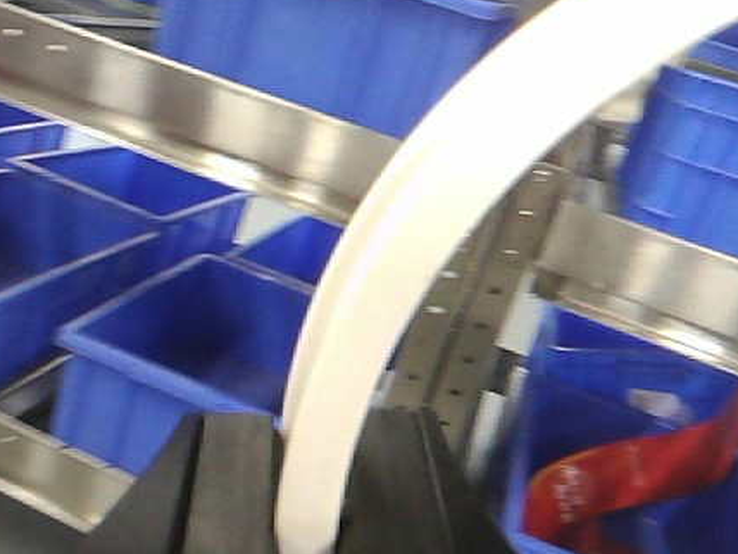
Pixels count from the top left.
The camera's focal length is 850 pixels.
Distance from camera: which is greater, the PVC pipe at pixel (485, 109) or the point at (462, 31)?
point at (462, 31)

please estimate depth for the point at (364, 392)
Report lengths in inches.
3.7

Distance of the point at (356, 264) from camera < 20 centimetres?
Yes

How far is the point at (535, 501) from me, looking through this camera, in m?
1.296

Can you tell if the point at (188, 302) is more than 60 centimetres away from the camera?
Yes

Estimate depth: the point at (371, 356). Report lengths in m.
0.093

